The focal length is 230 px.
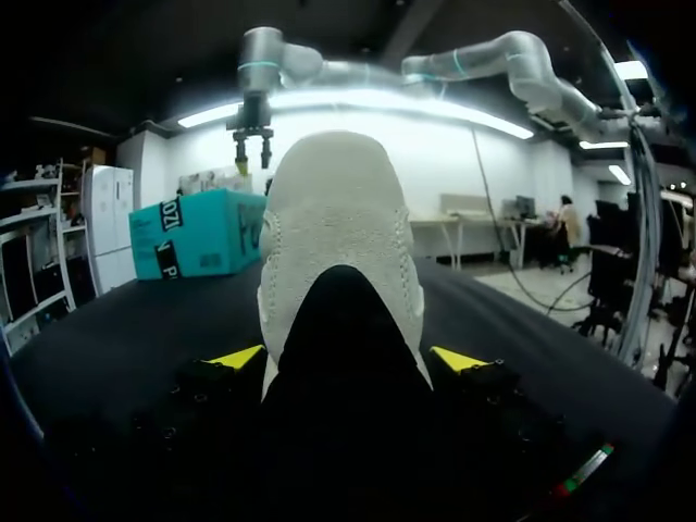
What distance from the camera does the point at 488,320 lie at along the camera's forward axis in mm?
169

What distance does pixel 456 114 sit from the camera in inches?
108.66

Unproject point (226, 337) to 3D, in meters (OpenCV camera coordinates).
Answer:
(-0.104, 0.060, 0.169)

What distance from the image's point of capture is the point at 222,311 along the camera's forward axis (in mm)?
223

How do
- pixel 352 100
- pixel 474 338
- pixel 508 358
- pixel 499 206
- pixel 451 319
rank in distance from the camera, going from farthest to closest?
pixel 499 206 → pixel 352 100 → pixel 451 319 → pixel 474 338 → pixel 508 358

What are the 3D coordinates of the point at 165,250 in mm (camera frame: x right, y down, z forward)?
(-365, -32, 351)

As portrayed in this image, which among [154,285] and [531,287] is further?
[531,287]

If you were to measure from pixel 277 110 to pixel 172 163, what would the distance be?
189.6 centimetres

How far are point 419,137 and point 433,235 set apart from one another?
152.2 cm

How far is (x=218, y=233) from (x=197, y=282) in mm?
95

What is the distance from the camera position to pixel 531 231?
3093 millimetres

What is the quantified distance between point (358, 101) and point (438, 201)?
6.198 feet

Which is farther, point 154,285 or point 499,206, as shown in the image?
point 499,206

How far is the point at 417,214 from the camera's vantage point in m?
3.150

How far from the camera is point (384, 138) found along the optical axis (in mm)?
2919

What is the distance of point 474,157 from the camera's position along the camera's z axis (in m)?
3.086

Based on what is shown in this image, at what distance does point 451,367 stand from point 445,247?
139.74 inches

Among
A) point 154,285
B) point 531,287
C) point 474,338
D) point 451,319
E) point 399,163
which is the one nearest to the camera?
point 474,338

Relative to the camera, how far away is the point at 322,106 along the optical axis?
2.732 meters

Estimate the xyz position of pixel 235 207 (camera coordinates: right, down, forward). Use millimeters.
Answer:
(-215, -113, 389)

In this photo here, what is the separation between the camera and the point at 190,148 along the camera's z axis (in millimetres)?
2594

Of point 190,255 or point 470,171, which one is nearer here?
point 190,255

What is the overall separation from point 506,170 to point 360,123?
271.5 cm
